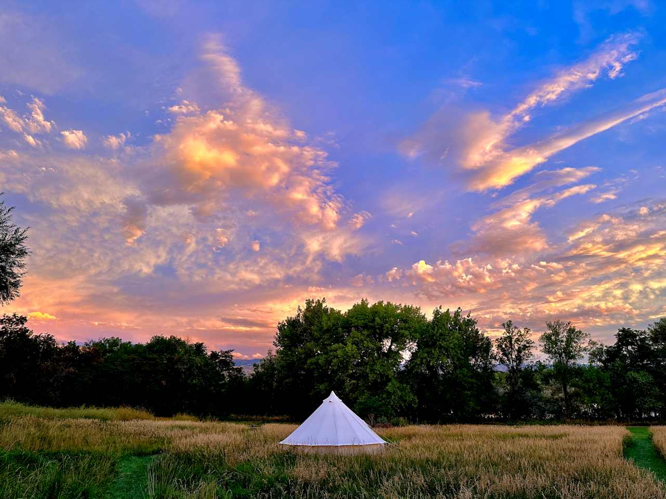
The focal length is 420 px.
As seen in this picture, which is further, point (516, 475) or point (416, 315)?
point (416, 315)

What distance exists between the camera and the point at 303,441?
17.4 metres

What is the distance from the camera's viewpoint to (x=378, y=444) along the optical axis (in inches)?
682

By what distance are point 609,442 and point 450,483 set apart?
44.4 ft

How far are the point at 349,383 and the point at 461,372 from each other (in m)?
15.3

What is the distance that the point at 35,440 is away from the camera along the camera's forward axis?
1461 centimetres

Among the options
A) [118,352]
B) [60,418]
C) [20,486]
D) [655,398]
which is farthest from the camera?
[118,352]

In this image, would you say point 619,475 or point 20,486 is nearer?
point 20,486

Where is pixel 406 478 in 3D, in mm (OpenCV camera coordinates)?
(1983, 6249, 11348)

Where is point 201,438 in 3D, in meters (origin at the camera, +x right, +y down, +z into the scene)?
(-5.90, 8.52, 18.68)

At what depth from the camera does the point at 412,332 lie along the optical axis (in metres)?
53.1

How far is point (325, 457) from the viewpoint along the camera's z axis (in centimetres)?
1511

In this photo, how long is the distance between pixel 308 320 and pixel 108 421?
3783 cm

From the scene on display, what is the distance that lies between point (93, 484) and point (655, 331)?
69.2 m

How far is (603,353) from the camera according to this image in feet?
201

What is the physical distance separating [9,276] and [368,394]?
3446cm

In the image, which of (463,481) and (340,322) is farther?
(340,322)

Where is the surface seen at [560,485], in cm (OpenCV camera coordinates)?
(547, 568, 1002)

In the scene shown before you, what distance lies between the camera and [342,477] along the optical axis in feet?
38.2

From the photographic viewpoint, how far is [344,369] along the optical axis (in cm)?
4966

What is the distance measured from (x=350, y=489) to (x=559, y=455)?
9.06 m

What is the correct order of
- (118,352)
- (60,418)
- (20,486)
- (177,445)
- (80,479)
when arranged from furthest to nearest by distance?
(118,352) → (60,418) → (177,445) → (80,479) → (20,486)

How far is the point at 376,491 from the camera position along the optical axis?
9911mm
